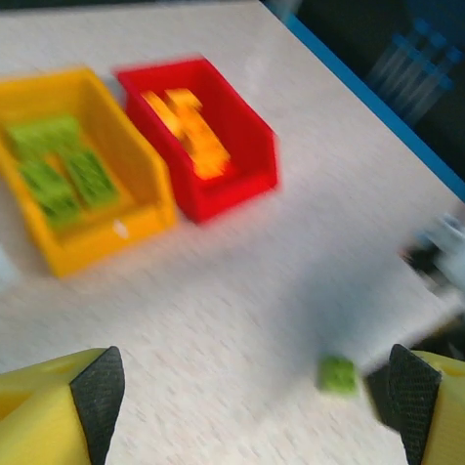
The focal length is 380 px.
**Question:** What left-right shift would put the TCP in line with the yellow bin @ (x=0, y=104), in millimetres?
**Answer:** From here, 235mm left.

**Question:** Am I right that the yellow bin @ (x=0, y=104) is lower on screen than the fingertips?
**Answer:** No.

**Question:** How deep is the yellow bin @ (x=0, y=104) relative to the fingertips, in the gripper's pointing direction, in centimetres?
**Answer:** 29cm forward.

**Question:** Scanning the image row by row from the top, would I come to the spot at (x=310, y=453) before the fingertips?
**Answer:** No.

